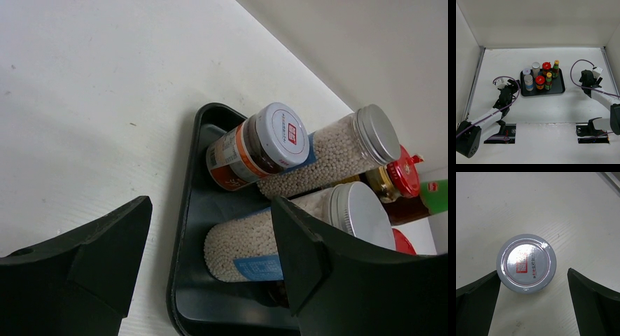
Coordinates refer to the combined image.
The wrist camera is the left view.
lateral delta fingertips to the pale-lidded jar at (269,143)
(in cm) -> Right 4.8 cm.
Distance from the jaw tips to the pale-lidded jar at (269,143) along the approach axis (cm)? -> 8.3 cm.
